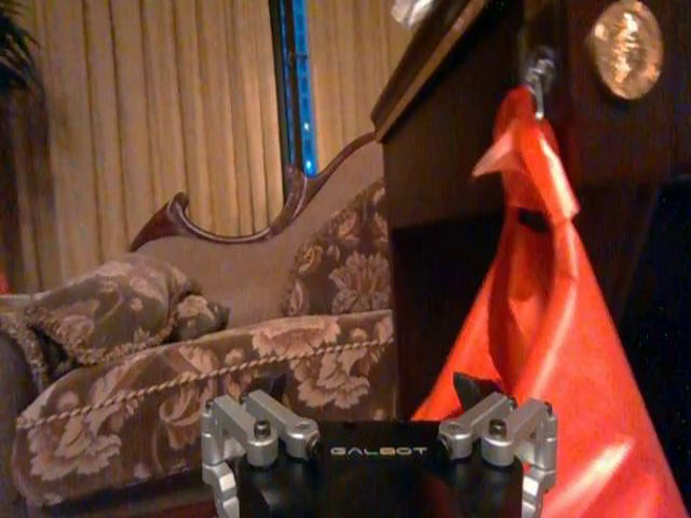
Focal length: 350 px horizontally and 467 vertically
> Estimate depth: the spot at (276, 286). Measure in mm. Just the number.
1689
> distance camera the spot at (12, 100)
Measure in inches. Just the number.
82.8
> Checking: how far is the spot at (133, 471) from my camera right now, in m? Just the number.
0.819
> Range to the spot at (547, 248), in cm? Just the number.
24.9
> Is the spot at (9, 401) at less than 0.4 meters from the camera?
Nope
